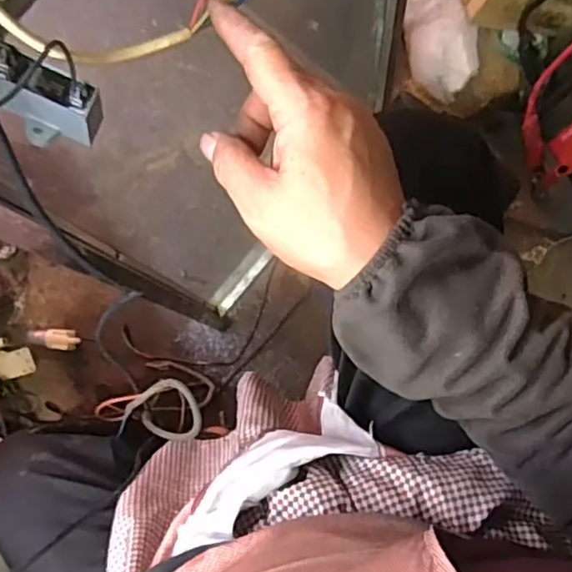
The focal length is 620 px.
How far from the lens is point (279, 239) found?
33.7 centimetres

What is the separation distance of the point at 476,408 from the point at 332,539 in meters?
0.114

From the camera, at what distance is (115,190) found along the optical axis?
1.187 meters

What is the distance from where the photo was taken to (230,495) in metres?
0.419

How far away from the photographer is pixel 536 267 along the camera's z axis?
1101mm

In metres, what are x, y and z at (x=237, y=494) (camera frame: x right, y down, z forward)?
(-0.032, 0.145, 0.418)

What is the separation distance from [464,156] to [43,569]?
77.5 cm

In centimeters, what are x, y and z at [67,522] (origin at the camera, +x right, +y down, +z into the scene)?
(-19.7, 21.9, 57.0)

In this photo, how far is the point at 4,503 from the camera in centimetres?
58.4

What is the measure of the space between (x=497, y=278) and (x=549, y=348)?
48 millimetres

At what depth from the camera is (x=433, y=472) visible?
0.417m

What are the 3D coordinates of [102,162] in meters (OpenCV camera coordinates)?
(-0.313, -0.205, 1.187)

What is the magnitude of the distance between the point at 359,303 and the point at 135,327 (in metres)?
0.890

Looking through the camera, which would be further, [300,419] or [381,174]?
[300,419]

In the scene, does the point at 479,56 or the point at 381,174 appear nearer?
the point at 381,174

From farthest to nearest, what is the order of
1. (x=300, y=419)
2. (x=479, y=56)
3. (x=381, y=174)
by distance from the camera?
(x=479, y=56) > (x=300, y=419) > (x=381, y=174)

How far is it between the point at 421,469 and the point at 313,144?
0.236 metres

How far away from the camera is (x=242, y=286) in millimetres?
1086

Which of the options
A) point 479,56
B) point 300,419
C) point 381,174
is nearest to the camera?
point 381,174

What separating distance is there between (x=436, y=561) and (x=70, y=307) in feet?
3.398

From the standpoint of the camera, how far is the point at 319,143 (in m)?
0.320

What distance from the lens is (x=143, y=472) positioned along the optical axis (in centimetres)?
64.4

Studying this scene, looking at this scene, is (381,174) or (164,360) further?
(164,360)
